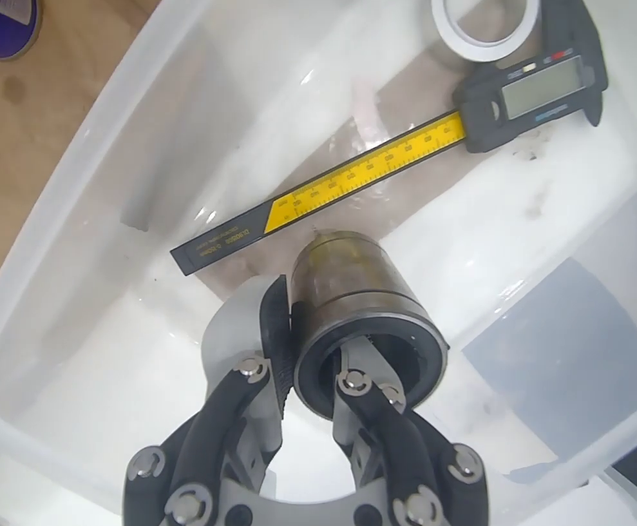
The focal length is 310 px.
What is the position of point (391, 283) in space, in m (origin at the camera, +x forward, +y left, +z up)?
(0.121, -0.028, -0.008)

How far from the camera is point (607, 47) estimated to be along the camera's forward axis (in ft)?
0.53

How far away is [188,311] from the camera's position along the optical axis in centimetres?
18.1

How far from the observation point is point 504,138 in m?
0.15

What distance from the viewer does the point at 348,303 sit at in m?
0.11

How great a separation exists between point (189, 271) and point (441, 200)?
5.67 inches

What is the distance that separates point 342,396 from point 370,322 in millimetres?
28

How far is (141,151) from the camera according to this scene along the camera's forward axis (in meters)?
0.16

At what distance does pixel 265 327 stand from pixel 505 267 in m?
0.15

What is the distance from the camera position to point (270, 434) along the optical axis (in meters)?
0.09

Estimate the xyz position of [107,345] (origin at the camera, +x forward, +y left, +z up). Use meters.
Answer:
(0.183, 0.136, -0.052)

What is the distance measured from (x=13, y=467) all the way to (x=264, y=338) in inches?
11.38

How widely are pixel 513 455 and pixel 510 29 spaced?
27.9 centimetres

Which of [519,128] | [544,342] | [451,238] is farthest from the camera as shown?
[544,342]

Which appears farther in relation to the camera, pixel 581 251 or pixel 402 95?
pixel 581 251

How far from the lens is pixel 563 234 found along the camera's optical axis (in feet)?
0.60

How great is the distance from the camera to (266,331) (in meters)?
0.10

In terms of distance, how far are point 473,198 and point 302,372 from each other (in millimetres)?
135

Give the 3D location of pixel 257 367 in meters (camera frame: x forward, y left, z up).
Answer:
(0.091, 0.019, -0.032)

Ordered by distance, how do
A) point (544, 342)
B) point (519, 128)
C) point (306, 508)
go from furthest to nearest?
point (544, 342), point (519, 128), point (306, 508)

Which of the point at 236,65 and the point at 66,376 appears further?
the point at 66,376

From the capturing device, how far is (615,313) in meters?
0.20

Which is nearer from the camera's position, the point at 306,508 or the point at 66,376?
the point at 306,508
